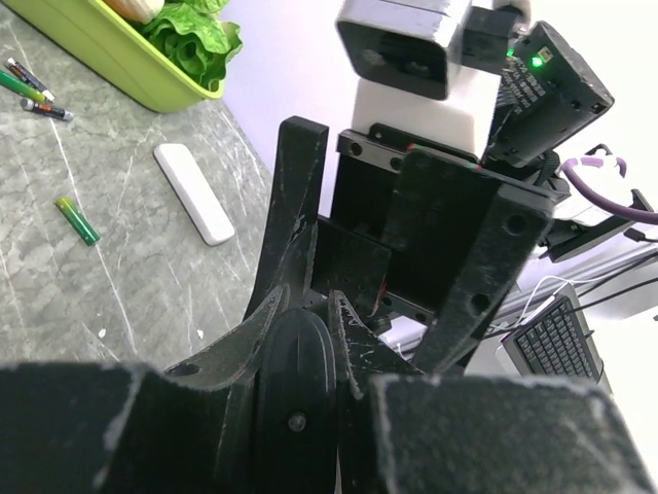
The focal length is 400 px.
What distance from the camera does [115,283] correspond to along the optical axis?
0.34m

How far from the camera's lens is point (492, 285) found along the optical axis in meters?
0.15

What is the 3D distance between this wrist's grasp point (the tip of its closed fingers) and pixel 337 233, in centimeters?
5.8

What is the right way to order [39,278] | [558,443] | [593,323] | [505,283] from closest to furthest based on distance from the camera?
[558,443], [505,283], [39,278], [593,323]

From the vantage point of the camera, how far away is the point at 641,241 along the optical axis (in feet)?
2.30

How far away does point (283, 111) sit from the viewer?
76.4cm

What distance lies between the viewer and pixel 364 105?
0.18 m

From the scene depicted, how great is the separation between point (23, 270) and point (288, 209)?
0.22 metres

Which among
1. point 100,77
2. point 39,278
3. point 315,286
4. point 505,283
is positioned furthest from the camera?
point 100,77

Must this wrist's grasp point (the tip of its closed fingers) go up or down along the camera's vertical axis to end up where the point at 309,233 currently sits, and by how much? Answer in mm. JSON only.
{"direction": "up", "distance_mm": 26}

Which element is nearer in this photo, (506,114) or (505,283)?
(505,283)

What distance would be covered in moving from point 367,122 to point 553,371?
0.83 meters

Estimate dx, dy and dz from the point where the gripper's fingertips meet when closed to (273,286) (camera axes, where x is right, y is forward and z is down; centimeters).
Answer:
(-1.7, 2.5, -0.2)

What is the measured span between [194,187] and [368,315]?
348 mm

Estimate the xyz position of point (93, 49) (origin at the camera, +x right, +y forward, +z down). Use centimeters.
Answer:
(-24.6, 41.7, -20.9)

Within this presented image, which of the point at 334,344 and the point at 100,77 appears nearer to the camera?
the point at 334,344

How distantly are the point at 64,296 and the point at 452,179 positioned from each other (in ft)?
0.94

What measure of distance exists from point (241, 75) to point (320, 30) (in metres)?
0.17

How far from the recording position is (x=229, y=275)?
1.630ft

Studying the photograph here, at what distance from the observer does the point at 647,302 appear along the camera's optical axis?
0.76m

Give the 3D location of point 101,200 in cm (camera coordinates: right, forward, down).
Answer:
(-21.0, 37.1, -4.6)

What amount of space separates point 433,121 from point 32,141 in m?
0.34

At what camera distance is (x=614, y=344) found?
2.923ft

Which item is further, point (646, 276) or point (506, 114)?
point (646, 276)

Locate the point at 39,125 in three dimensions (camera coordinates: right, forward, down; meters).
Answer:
(-0.253, 0.349, -0.109)

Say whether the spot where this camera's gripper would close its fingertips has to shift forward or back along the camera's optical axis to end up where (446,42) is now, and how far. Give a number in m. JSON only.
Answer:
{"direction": "back", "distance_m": 0.026}

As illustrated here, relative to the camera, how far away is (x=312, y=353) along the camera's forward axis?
0.09m
